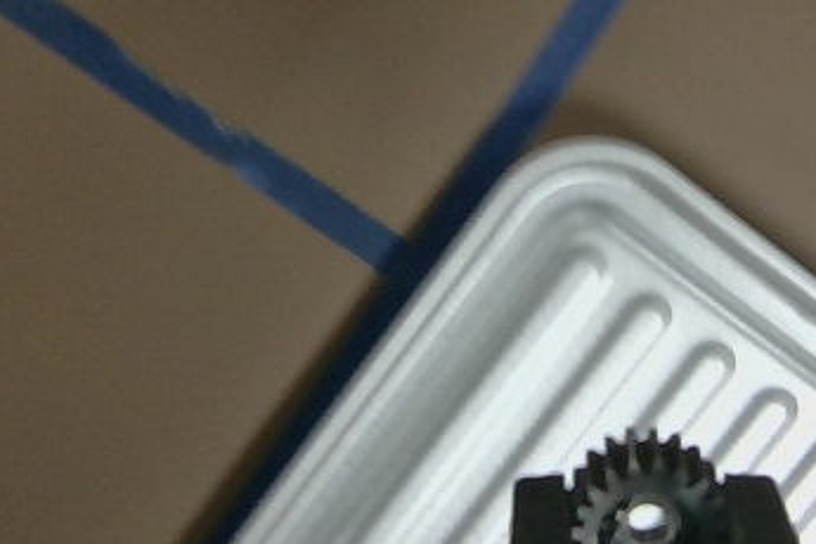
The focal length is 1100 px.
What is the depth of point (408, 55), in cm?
25.1
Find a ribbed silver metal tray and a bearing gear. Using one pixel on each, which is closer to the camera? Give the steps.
Ribbed silver metal tray: at (601, 303), depth ≈ 26.1 cm
Bearing gear: at (649, 516), depth ≈ 14.8 cm
Depths: 14.8 < 26.1
Closer: bearing gear
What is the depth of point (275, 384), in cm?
25.9
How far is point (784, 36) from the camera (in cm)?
25.7
